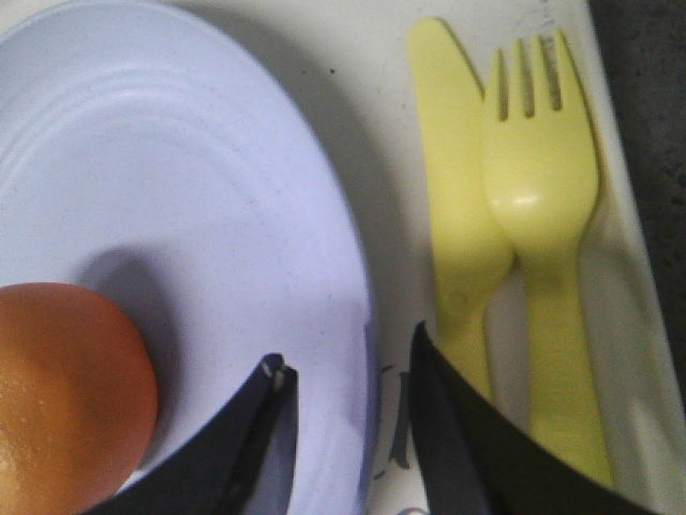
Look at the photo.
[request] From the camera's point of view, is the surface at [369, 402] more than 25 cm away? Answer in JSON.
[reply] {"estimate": false}
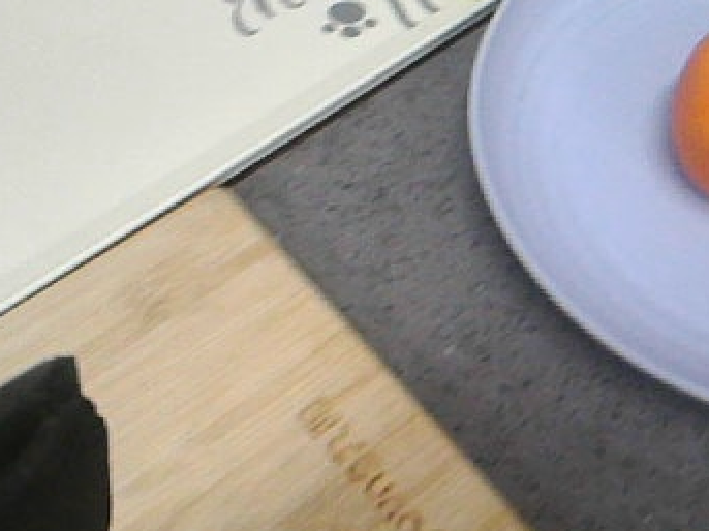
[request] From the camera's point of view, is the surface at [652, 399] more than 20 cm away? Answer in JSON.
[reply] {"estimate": true}
